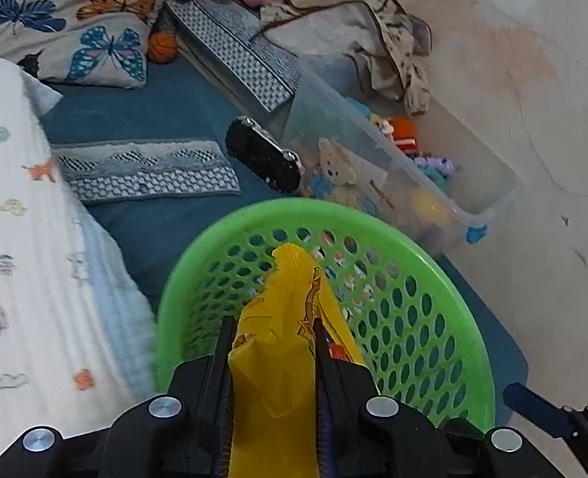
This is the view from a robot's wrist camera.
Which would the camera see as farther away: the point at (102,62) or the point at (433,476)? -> The point at (102,62).
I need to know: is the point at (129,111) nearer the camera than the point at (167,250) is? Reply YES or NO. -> NO.
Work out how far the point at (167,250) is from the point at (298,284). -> 54.1 centimetres.
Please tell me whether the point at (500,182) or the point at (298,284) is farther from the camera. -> The point at (500,182).
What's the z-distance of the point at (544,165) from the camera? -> 70.9 centimetres.
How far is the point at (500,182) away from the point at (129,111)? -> 80.5 centimetres.
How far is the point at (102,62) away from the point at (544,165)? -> 97.7 centimetres.
